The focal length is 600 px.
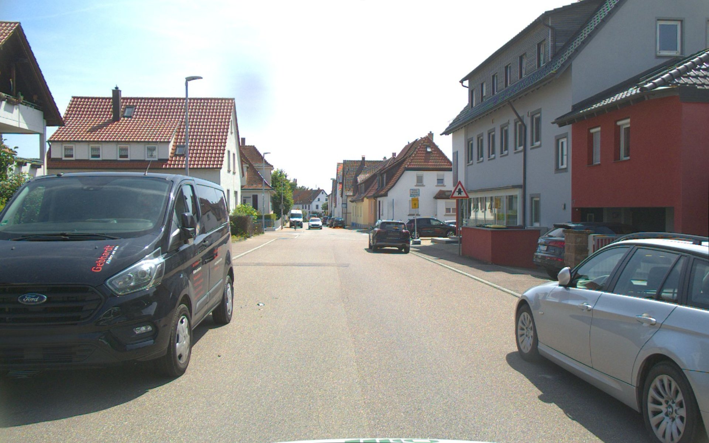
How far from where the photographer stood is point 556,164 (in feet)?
74.0

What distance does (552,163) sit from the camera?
901 inches

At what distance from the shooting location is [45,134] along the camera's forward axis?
31.7 m

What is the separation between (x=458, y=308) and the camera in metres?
10.6

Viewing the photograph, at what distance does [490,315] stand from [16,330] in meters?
7.17

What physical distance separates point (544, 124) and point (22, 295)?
2183 centimetres

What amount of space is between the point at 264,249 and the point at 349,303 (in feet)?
62.4

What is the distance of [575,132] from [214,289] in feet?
55.3

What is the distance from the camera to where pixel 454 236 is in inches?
1477

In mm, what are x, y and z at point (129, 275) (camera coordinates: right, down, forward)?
(-1984, 472, 5128)

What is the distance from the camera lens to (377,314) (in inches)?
383

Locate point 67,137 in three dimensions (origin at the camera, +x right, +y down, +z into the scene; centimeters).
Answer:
(-1927, -507, 3924)

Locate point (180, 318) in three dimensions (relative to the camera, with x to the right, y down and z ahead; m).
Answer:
(-1.73, 0.92, 5.74)

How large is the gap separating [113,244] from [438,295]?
27.0ft

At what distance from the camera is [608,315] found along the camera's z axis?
192 inches

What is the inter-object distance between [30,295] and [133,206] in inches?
159

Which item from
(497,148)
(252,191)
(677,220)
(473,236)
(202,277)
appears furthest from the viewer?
(252,191)

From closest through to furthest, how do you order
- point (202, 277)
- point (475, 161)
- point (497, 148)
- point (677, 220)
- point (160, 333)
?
point (160, 333) < point (202, 277) < point (677, 220) < point (497, 148) < point (475, 161)

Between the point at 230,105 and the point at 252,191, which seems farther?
the point at 252,191

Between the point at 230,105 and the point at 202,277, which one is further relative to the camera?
the point at 230,105

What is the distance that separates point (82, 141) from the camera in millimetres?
38784

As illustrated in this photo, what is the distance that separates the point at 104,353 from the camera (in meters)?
4.84

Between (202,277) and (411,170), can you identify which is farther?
(411,170)
